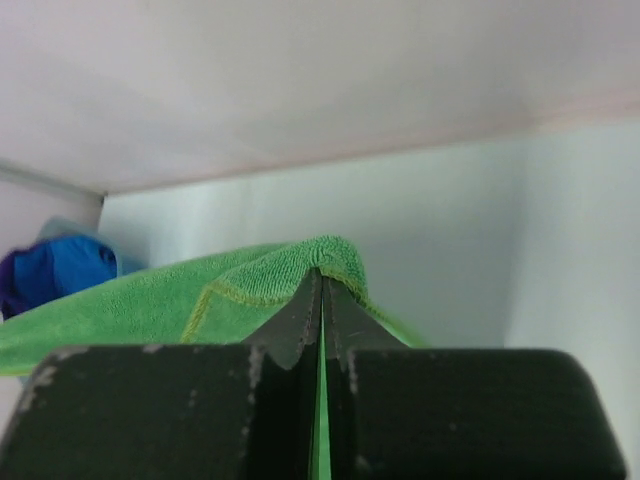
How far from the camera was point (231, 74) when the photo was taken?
32.8 centimetres

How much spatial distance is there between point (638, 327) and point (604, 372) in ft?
0.12

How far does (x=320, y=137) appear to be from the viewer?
41.5 cm

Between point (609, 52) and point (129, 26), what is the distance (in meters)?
0.33

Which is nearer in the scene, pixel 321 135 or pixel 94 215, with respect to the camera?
pixel 321 135

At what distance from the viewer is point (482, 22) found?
9.43 inches

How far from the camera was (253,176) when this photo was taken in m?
0.52

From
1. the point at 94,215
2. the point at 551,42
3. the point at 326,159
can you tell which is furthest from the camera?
the point at 94,215

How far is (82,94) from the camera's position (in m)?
0.39

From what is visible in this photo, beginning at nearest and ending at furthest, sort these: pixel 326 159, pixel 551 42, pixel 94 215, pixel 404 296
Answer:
pixel 551 42 → pixel 404 296 → pixel 326 159 → pixel 94 215

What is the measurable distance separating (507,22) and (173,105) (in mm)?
311

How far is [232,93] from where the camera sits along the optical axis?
0.36 m

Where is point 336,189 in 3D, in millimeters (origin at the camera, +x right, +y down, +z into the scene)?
(10, -37, 432)

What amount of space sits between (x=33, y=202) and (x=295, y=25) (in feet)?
2.15

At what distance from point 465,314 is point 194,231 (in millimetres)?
396

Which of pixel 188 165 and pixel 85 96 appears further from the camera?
pixel 188 165

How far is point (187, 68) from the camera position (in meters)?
0.33

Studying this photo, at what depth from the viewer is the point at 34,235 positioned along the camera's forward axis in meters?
0.67

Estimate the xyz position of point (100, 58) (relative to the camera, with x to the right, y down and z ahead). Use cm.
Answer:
(-19.5, -13.8, 32.6)

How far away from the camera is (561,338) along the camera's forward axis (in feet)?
0.89

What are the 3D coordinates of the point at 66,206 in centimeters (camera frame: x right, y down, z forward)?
(-49.3, -2.5, 70.7)

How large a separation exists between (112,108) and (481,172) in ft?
1.26

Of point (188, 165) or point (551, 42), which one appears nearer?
point (551, 42)
